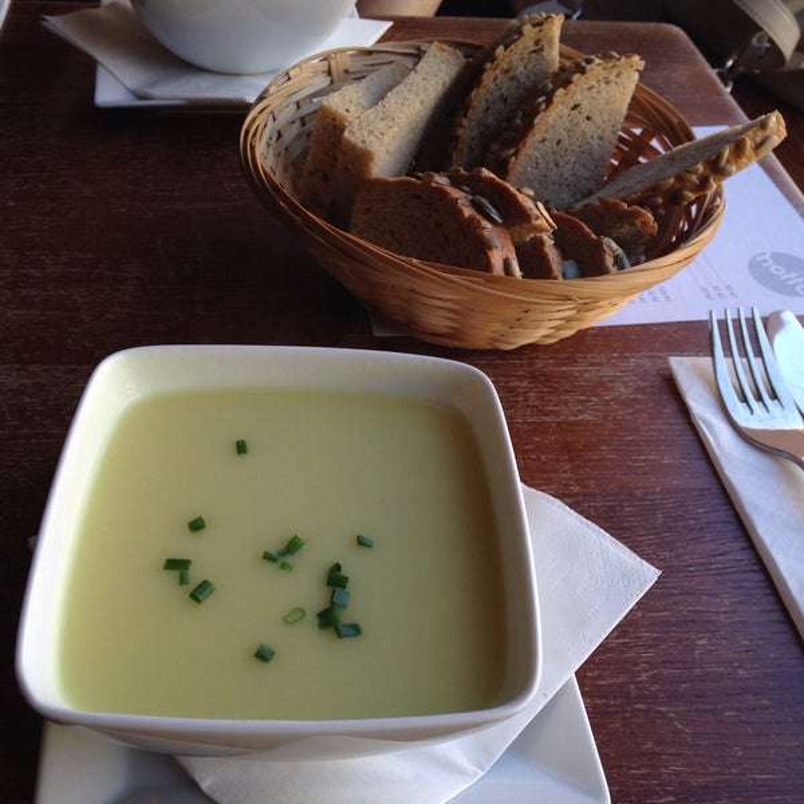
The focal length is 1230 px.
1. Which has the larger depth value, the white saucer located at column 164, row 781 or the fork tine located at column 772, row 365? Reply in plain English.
The fork tine is further away.
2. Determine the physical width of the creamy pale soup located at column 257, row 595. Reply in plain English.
Close to 12.7 cm.
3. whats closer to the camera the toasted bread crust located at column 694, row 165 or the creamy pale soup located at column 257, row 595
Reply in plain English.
Closer: the creamy pale soup
